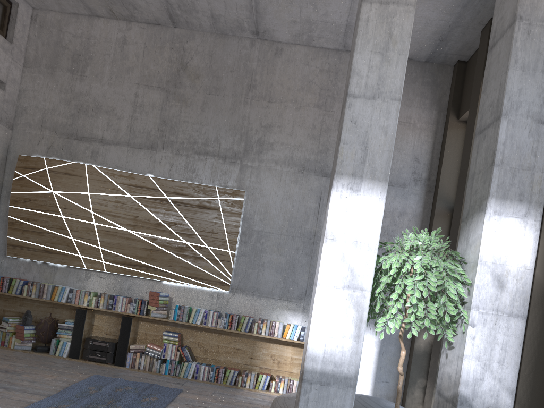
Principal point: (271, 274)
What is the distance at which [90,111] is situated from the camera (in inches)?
278

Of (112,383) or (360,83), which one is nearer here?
(360,83)

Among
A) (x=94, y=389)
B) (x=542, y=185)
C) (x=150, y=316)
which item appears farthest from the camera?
(x=150, y=316)

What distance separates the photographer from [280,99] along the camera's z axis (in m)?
6.95

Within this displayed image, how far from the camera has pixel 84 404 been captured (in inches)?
191

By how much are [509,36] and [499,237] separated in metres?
1.53

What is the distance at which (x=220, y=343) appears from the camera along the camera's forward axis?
690 cm

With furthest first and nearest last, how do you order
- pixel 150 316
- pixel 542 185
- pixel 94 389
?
pixel 150 316
pixel 94 389
pixel 542 185

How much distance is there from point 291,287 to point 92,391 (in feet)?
10.00

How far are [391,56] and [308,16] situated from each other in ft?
10.7

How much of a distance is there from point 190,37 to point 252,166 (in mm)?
2170

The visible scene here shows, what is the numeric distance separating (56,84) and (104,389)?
15.5 ft

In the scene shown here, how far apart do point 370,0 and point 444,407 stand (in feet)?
10.4

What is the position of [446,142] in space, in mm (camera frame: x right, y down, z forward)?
(2493, -1880, 6656)

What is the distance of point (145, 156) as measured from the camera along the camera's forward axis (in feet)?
23.0

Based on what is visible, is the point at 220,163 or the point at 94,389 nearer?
the point at 94,389

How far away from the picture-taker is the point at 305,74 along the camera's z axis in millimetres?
6937

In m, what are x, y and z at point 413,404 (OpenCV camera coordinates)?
(2.00, 1.85, 6.61)

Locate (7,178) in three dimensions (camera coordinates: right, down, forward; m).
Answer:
(-4.02, -1.46, 7.09)

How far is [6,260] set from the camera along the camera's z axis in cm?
707

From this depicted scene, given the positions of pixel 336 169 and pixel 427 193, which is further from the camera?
pixel 427 193

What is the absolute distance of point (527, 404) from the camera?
3392 millimetres

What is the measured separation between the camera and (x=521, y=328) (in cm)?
341
